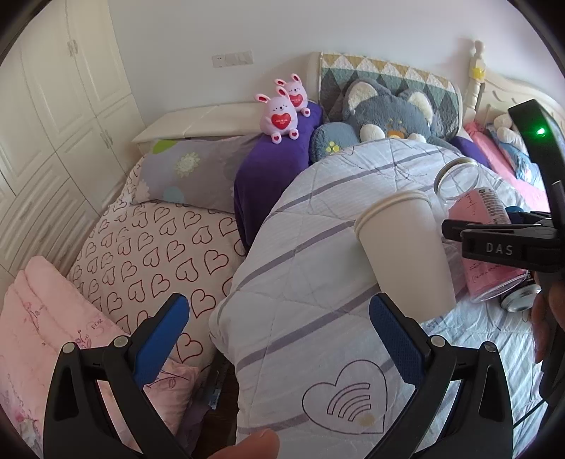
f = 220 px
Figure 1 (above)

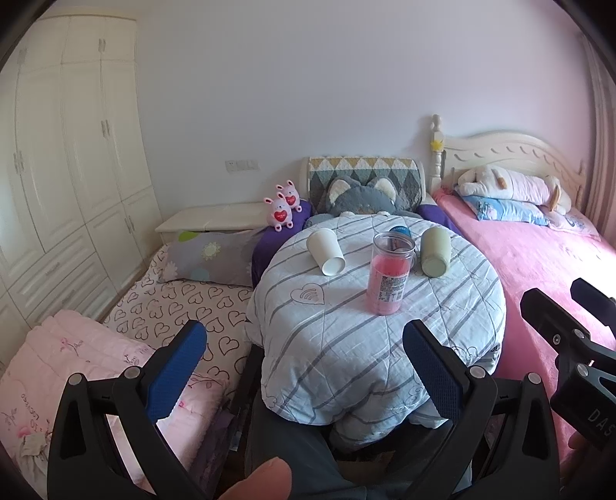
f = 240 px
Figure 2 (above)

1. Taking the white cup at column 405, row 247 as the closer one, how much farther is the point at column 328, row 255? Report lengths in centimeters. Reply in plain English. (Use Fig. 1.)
I'd say 6.4 cm.
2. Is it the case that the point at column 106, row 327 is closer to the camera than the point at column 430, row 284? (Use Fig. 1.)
no
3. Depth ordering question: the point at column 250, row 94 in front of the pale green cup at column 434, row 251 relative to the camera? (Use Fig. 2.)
no
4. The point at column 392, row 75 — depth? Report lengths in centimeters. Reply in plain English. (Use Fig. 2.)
Looks like 108.9 cm.
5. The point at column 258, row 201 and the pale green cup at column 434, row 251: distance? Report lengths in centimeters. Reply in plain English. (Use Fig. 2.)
approx 145.2 cm
